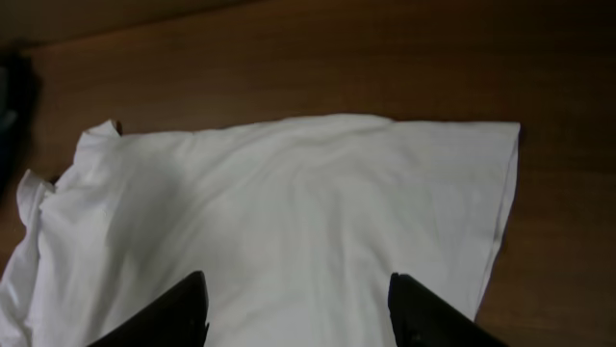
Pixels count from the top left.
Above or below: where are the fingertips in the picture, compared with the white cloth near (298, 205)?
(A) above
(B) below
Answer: (B)
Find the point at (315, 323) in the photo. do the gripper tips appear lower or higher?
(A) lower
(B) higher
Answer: (B)
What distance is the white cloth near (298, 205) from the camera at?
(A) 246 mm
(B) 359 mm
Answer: (B)
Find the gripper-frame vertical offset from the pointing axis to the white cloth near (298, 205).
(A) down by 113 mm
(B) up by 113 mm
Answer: (A)
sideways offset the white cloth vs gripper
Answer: Left by 9 mm.
